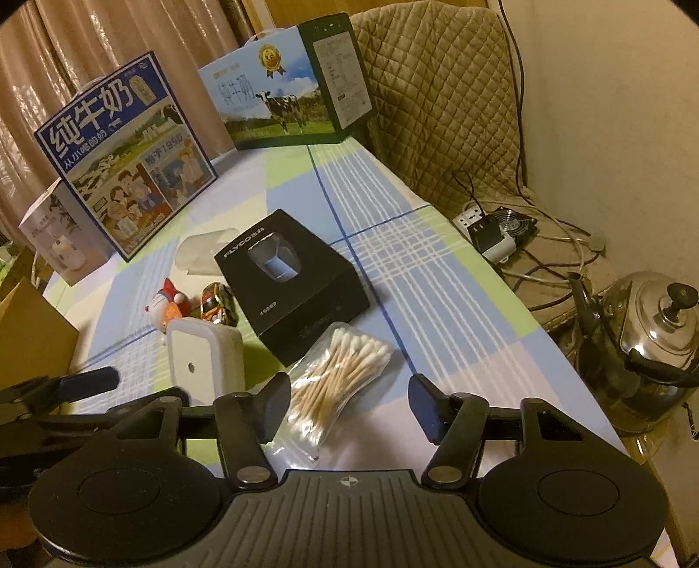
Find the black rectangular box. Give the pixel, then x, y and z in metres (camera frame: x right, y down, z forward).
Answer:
(292, 284), at (-0.040, -0.012, 0.223)

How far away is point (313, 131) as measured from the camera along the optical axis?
1.525ft

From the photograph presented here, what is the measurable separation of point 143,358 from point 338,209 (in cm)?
26.6

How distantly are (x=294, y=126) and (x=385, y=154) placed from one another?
23.8cm

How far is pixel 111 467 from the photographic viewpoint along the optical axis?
0.047m

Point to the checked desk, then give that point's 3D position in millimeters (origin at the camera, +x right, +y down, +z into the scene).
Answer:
[436,279], at (67, -17, 247)

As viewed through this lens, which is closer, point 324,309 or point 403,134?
point 324,309

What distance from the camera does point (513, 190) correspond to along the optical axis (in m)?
0.752

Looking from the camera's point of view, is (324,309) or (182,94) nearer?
(324,309)

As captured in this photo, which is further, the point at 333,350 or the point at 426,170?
the point at 426,170

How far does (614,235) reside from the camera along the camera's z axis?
0.530 m

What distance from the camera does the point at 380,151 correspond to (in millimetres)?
629

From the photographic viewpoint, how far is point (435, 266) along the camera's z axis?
0.255m

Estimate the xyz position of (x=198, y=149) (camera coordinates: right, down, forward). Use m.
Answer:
(-0.262, -0.263, 0.475)

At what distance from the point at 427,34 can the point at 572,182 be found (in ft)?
1.525

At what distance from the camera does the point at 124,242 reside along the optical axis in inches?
16.78

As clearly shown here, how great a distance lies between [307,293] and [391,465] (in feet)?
0.393

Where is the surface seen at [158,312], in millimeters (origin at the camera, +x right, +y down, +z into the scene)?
(-181, 10, 270)

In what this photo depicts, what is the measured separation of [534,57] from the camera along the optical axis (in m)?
0.481
